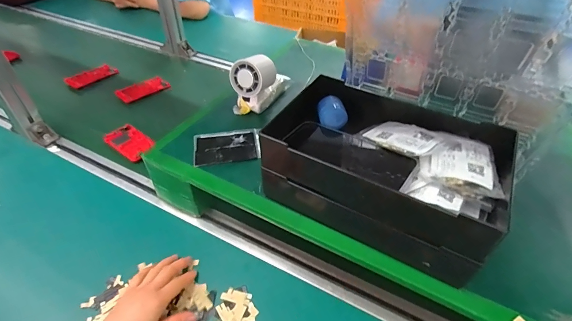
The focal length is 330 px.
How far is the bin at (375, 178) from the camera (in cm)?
40.9
